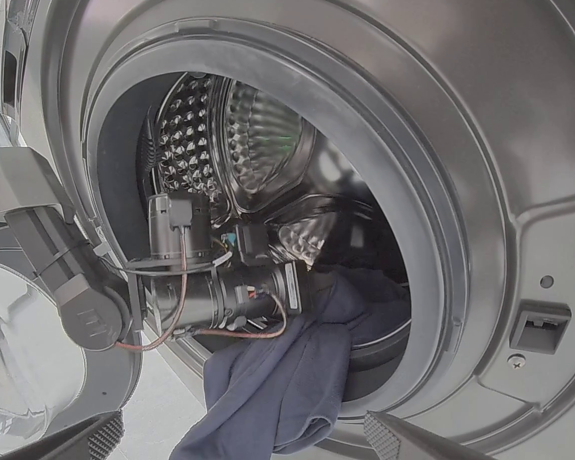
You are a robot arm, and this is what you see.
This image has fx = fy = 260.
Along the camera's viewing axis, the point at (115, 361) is 28.3 centimetres out.
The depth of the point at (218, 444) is 18.7 centimetres.
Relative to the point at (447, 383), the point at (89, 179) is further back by 8.5 centimetres.
